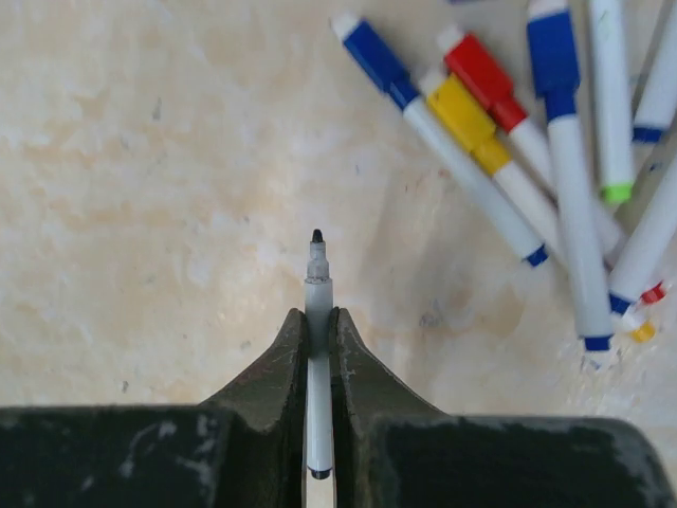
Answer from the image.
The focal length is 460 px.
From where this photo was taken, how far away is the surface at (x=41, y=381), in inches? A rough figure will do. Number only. 11
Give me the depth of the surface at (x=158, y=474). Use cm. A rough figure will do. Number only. 3
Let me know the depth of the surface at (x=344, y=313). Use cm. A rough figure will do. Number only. 14
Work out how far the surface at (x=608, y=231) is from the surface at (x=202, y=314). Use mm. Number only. 172
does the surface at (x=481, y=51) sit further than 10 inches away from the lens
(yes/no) No
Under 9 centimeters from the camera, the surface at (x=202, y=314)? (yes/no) No
